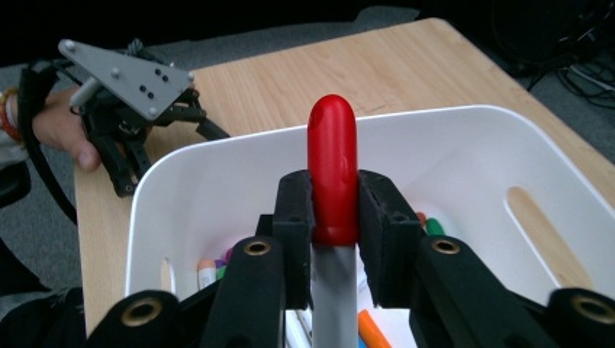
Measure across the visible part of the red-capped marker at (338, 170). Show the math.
True size ≈ 1.6 cm
Opposite edges: (308, 170), (357, 170)
Apparent size = 357 - 308 = 49 px
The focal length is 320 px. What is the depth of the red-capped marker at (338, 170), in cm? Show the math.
Depth = focal length * true size / apparent size = 320 * 1.6 / 49 = 10.4 cm
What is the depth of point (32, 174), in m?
0.992
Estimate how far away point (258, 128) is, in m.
0.388
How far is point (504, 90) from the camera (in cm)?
46.0
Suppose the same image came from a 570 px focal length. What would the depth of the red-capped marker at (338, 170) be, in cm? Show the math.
Depth = focal length * true size / apparent size = 570 * 1.6 / 49 = 18.6 cm
